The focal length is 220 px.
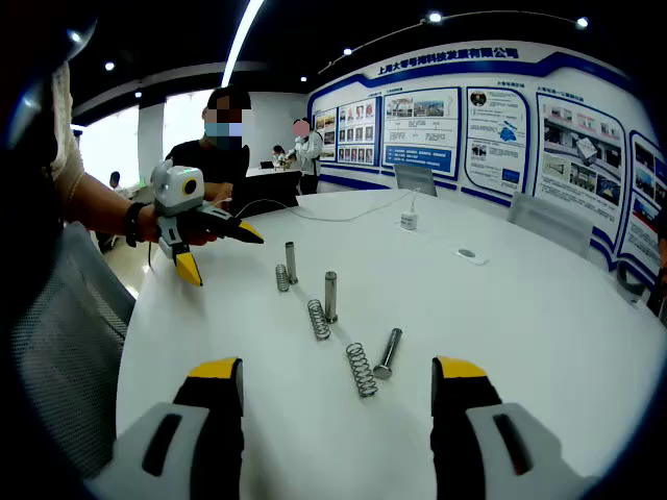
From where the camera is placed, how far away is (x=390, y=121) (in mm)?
2468

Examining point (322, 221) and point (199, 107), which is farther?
point (199, 107)

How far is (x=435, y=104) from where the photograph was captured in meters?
1.83

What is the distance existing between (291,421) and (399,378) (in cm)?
9.8

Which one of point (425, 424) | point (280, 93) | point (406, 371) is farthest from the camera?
point (280, 93)

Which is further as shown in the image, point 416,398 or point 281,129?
point 281,129

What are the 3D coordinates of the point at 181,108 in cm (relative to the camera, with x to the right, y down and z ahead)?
(-284.1, -270.6, 254.8)

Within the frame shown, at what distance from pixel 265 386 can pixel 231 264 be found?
244mm

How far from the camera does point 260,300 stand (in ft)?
0.86

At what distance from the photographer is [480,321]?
225mm

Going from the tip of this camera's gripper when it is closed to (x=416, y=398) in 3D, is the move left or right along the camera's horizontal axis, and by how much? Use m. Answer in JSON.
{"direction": "right", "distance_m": 0.061}

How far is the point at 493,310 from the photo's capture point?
24.0 cm

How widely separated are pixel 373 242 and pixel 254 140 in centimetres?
460.4

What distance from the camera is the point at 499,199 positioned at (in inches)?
63.04

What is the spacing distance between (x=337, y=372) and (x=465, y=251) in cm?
38.6

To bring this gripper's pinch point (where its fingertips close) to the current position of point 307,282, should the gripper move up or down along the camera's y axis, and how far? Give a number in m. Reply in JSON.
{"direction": "up", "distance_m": 0.026}

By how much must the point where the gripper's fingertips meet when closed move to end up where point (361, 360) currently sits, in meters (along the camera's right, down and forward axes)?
(0.018, 0.033, 0.059)

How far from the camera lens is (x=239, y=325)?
21.7 cm

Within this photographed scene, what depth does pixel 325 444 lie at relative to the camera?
0.11 metres

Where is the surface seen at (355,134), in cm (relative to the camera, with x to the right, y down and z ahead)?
(29.6, -196.0, 313.7)

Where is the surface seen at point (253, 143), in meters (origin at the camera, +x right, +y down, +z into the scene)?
(-1.756, -2.388, 3.936)

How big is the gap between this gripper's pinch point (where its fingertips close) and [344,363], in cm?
6.7

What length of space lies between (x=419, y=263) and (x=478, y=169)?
6.618 feet

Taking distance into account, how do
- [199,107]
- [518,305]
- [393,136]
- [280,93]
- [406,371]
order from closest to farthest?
[406,371]
[518,305]
[393,136]
[199,107]
[280,93]

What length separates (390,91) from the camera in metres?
2.27

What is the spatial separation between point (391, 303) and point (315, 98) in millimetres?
5044
